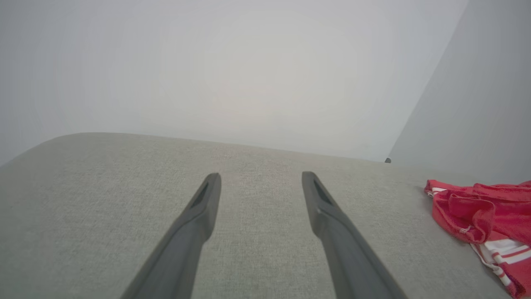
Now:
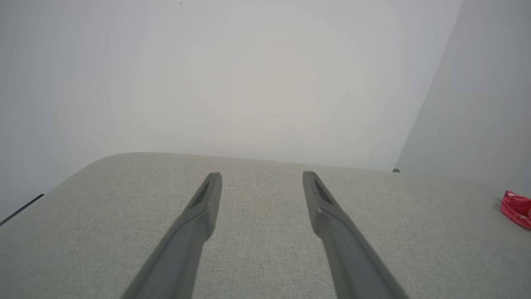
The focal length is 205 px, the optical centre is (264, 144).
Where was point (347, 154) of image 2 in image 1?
[339, 141]
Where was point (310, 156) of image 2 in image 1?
[300, 142]
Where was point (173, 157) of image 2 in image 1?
[140, 140]
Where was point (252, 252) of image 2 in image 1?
[234, 275]
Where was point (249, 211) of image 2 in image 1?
[231, 214]
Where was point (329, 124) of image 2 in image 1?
[323, 108]
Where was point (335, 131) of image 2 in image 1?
[329, 116]
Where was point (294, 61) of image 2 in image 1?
[289, 32]
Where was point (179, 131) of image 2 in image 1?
[152, 109]
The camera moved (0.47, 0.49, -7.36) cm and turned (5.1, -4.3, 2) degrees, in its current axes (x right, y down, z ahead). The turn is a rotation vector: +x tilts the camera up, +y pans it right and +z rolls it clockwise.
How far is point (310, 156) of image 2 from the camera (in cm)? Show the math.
Match in image 1: (300, 142)
Lens distortion: small
Corrected for the turn = (300, 142) rotated by (-5.1, 4.3, -2) degrees = (316, 159)
Parallax in x = 316 - 310 = 6 px, too small to triangulate
Estimated depth ≈ 74.5 cm
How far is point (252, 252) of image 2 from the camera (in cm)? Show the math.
Match in image 1: (234, 275)
Lens distortion: small
Corrected for the turn = (234, 275) rotated by (-5.1, 4.3, -2) degrees = (253, 302)
Parallax in y = 302 - 252 = 50 px
Pixels from centre = 302 - 144 = 158 px
Depth = (focal length · move down - pixels from centre · move ahead) / parallax = (205 · 0.49 - 158 · (-7.36)) / 50 = (100.45 - (-1162.88)) / 50 = 1263.33 / 50 = 25.3 cm
